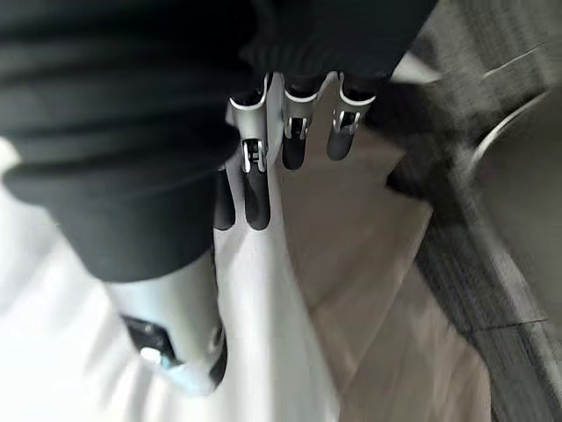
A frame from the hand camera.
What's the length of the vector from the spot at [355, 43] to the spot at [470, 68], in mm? I'd say 673 millimeters.
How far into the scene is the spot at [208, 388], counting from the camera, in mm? Estimated at 79 millimeters.
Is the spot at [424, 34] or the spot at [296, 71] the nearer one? The nearer one is the spot at [296, 71].
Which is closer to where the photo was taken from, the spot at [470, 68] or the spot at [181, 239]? Should be the spot at [181, 239].
